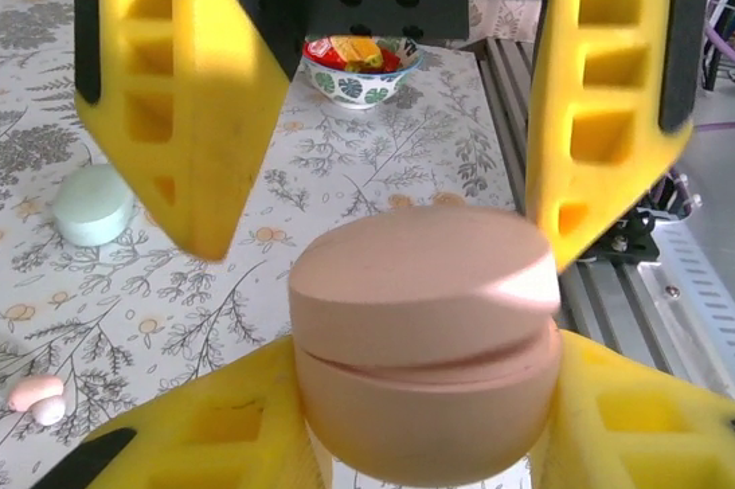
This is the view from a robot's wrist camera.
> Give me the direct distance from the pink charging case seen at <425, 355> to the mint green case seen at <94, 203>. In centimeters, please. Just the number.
33.3
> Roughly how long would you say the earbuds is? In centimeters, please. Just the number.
2.5
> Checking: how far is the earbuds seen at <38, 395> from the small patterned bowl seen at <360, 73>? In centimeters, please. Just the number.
34.3
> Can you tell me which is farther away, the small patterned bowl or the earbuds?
small patterned bowl
